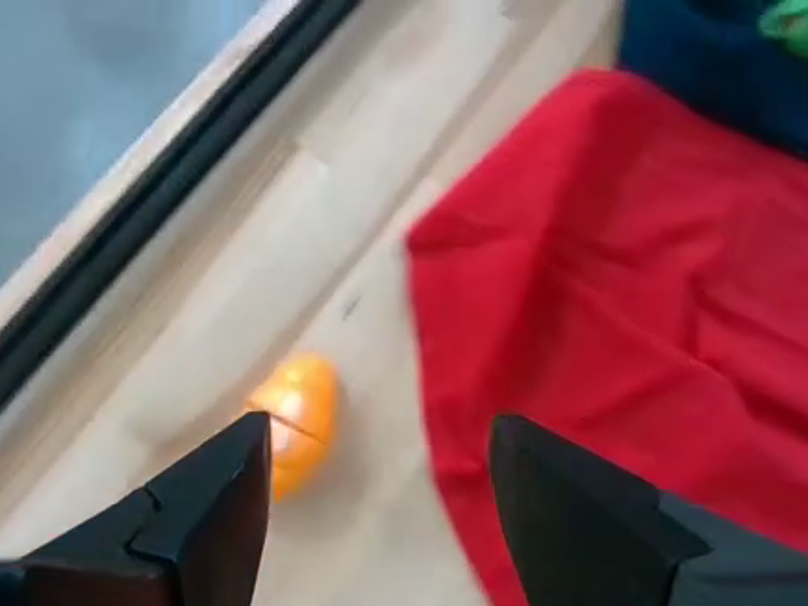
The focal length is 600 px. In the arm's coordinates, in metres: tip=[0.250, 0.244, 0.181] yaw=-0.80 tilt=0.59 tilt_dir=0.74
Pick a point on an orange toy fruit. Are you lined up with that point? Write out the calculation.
Orange toy fruit: at (293, 395)
Spot straight below the gripper: (353, 472)
Gap right in the picture ≈ -0.029 m
Gap up in the picture ≈ 0.034 m
Picture right, in the arm's axes = (cos(yaw), sin(yaw)) = (cos(-0.80), sin(-0.80)) = (0.697, -0.717)
Picture up, in the arm's axes = (-sin(yaw), cos(yaw)) = (0.717, 0.697)
Move = gap right × picture right + gap up × picture up = -0.029 × (0.697, -0.717) + 0.034 × (0.717, 0.697) = (0.004, 0.044) m
Target = tip + move = (0.250, 0.244) + (0.004, 0.044) = (0.254, 0.288) m
Distance to move = √(0.004² + 0.044²) = 0.044 m
Lined up (within 0.02 m)? 0.044 ≥ 0.02, so no
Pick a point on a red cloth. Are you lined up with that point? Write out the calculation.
Red cloth: at (669, 293)
Spot straight below the gripper: (353, 472)
Gap right in the picture ≈ 0.170 m
Gap up in the picture ≈ 0.092 m
Picture right, in the arm's axes = (cos(yaw), sin(yaw)) = (cos(-0.80), sin(-0.80)) = (0.697, -0.717)
Picture up, in the arm's axes = (-sin(yaw), cos(yaw)) = (0.717, 0.697)
Move = gap right × picture right + gap up × picture up = 0.170 × (0.697, -0.717) + 0.092 × (0.717, 0.697) = (0.184, -0.058) m
Target = tip + move = (0.250, 0.244) + (0.184, -0.058) = (0.434, 0.186) m
Distance to move = √(0.184² + (-0.058)²) = 0.193 m
Lined up (within 0.02 m)? 0.193 ≥ 0.02, so no
